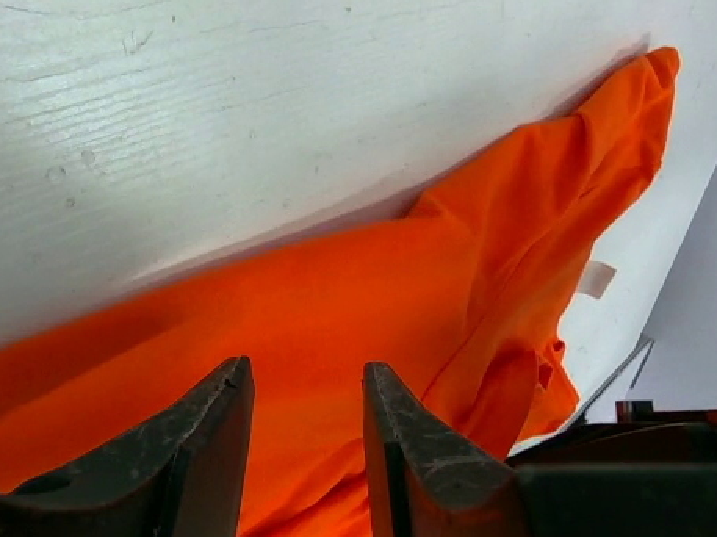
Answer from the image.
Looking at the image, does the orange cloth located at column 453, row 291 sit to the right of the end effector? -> Yep.
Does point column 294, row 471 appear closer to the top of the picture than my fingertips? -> Nope.
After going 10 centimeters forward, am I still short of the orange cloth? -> Nope.
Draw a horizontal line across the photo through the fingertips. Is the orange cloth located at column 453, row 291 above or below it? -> Above.
